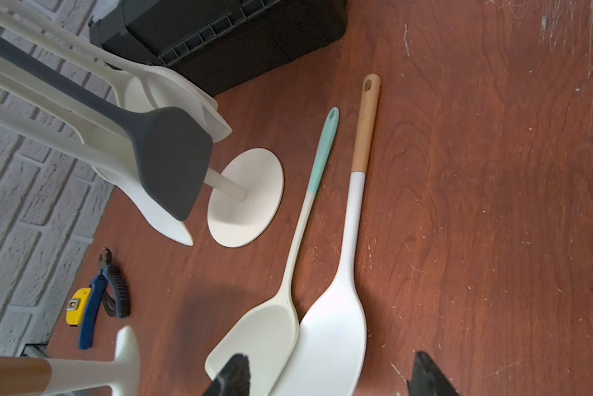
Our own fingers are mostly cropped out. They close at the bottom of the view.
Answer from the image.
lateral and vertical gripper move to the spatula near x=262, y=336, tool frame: 71 millimetres to the left, then 167 millimetres down
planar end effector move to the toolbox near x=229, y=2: 132 millimetres to the left, then 123 millimetres up
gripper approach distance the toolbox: 388 millimetres
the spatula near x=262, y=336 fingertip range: 239 millimetres
